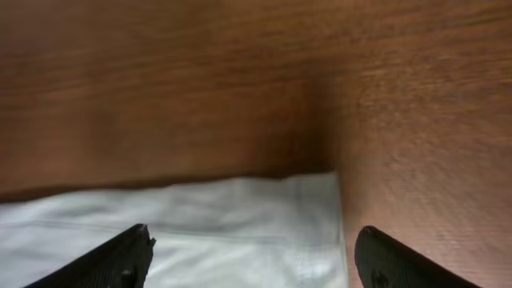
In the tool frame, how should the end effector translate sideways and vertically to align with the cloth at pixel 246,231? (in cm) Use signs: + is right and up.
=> [-0.4, -2.1]
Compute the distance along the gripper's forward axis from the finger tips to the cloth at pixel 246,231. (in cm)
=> 2.6
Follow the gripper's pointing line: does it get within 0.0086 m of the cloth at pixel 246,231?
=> No.
